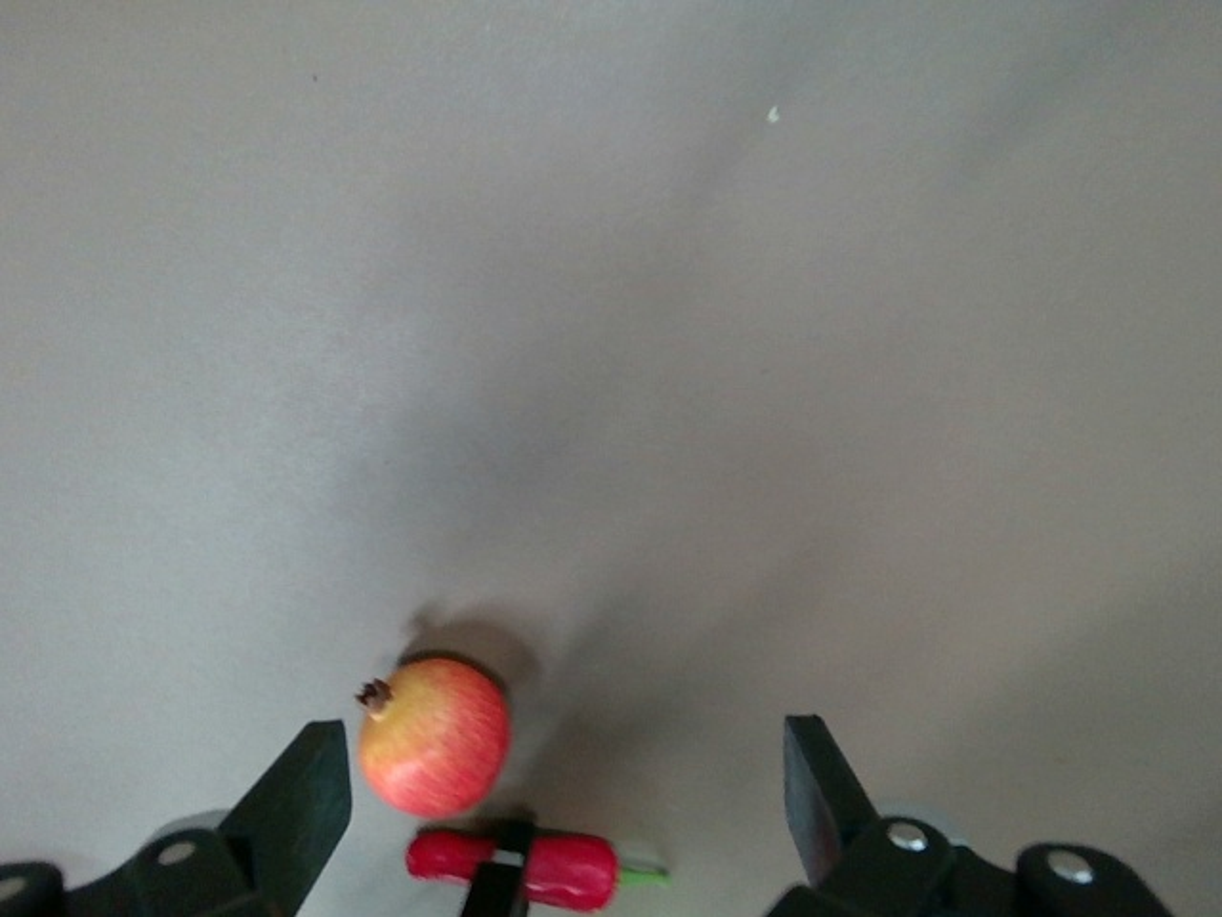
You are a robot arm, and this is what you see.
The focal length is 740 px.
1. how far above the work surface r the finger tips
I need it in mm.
The tips are 189 millimetres up.
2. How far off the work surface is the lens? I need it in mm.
It's 306 millimetres up.
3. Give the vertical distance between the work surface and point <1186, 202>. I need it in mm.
Its height is 0 millimetres.
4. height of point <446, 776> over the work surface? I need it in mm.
It's 60 millimetres up.
